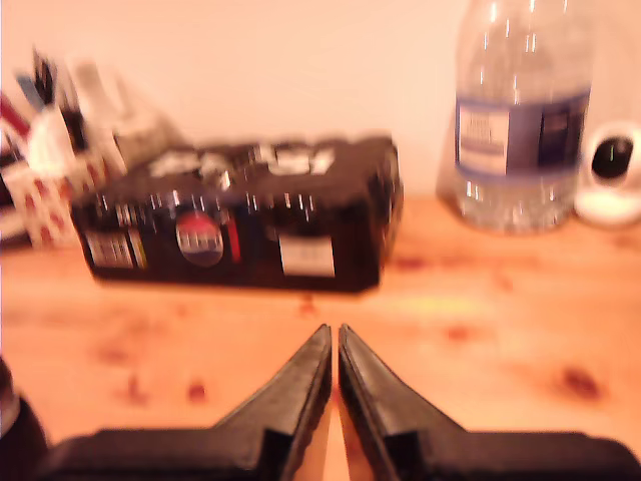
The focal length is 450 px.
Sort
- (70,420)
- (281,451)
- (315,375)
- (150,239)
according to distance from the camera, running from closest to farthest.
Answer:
(281,451) → (315,375) → (70,420) → (150,239)

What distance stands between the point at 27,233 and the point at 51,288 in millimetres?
194

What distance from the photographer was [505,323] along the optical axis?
1.435ft

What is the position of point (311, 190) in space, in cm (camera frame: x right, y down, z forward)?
(-1.6, -5.6, 48.4)

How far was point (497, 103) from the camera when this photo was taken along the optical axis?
509 mm

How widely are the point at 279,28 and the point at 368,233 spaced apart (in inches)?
14.34

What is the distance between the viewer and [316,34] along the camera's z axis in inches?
25.45

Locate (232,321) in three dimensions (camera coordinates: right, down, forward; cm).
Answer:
(-10.3, 8.5, 49.4)

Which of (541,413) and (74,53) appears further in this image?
(74,53)

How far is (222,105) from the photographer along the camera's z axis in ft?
2.422

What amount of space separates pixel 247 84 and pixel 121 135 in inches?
8.35

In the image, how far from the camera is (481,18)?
51.6cm

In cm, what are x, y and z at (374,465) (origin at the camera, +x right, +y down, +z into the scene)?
(0.8, 4.0, 8.2)

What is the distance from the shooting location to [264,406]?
85 mm

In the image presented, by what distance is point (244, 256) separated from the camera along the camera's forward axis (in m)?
0.514

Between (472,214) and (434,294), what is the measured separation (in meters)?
0.167

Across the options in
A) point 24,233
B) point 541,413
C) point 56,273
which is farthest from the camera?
point 24,233

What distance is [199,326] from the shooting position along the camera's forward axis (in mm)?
494

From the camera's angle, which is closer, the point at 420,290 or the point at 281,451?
the point at 281,451

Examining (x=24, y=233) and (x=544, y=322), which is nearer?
(x=544, y=322)

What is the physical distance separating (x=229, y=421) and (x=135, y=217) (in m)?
0.500

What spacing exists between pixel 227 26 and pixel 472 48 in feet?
1.179

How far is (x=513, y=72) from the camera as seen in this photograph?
1.632ft
